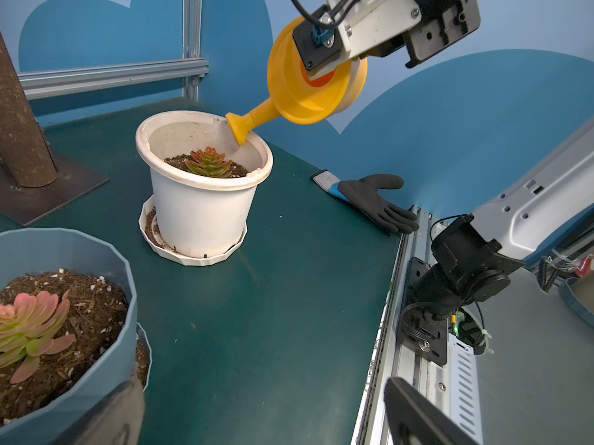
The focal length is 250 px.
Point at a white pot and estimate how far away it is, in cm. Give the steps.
Position in the image: (201, 208)
Edge pixels: (153, 194), (273, 160)
Apparent size = √((273 - 153)² + (194 - 160)²) = 125 px
True size ≈ 15.3 cm
Depth = focal length · true size / apparent size = 250 · 15.3 / 125 = 30.6 cm
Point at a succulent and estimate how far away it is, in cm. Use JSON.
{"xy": [207, 163], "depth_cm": 31.8}
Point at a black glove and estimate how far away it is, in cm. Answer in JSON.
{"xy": [375, 200], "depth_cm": 54.1}
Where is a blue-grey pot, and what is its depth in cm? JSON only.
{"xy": [98, 308], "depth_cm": 20.6}
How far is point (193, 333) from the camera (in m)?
0.296
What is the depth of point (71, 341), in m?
0.180
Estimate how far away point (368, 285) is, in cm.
41.9
